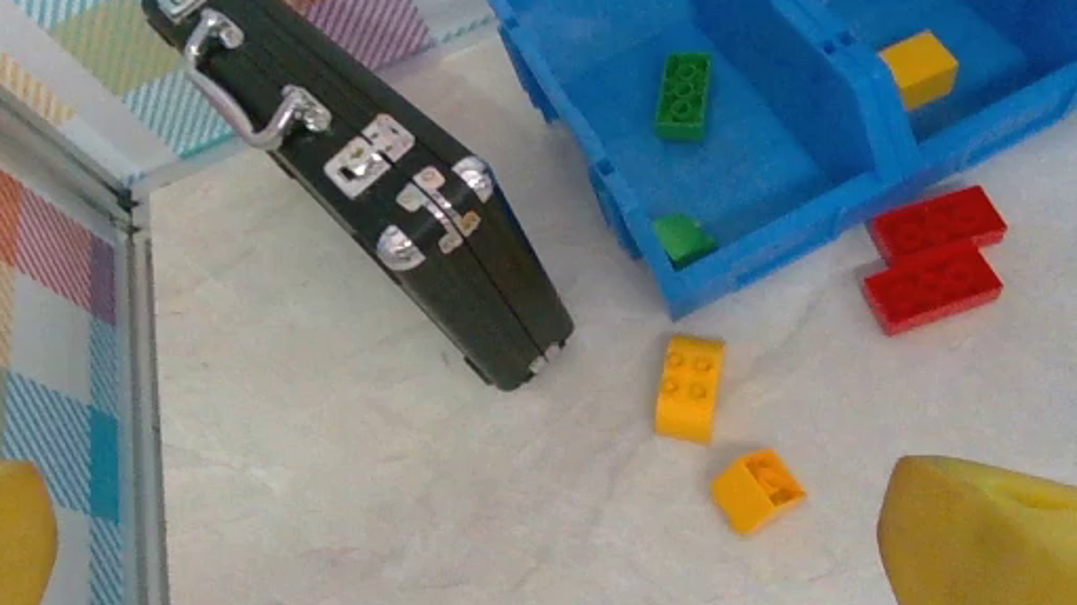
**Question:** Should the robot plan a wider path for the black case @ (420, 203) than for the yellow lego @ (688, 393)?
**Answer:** Yes.

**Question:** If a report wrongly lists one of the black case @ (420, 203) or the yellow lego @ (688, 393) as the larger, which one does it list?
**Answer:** The yellow lego.

